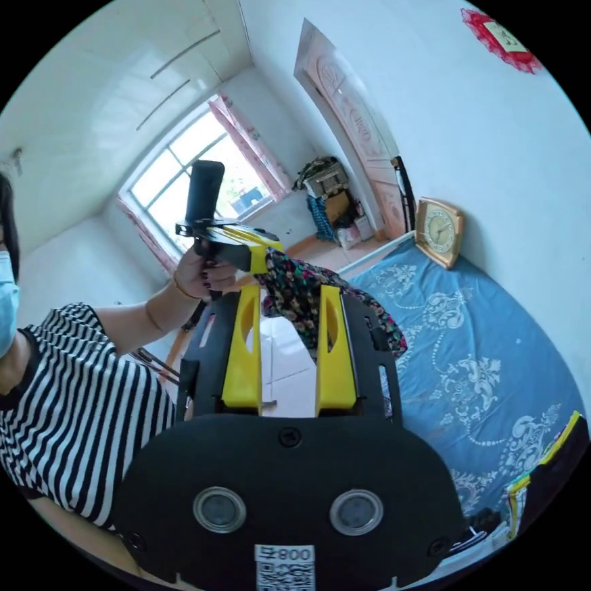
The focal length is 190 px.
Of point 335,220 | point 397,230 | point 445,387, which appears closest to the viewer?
point 445,387

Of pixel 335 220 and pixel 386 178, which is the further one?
pixel 335 220

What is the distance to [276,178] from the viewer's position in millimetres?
2213

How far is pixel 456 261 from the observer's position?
2.311 feet

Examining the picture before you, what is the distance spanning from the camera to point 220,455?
3.8 centimetres

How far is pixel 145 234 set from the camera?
7.961 feet

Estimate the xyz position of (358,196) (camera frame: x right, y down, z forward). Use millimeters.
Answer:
(678, -1056, 1809)

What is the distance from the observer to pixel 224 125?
1.74 meters

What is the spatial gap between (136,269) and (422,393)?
406.5cm

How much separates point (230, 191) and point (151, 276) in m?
2.20

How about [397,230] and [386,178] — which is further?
[397,230]

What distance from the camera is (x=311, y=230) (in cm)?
279.1

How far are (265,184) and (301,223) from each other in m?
0.79

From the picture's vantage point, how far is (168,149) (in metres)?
1.97

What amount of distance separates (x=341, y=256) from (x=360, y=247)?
0.847 ft

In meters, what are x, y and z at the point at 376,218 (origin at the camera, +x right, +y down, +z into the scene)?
(0.868, -0.805, 1.806)

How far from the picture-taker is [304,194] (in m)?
2.42

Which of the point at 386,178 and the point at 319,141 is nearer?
the point at 386,178

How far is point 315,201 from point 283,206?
2.230ft

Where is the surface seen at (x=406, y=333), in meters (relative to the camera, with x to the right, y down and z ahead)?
(0.456, 0.157, 0.693)

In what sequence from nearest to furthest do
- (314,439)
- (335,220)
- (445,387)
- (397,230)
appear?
1. (314,439)
2. (445,387)
3. (397,230)
4. (335,220)

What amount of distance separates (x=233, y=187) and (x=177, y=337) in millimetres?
2878

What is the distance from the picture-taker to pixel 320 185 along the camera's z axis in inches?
69.28
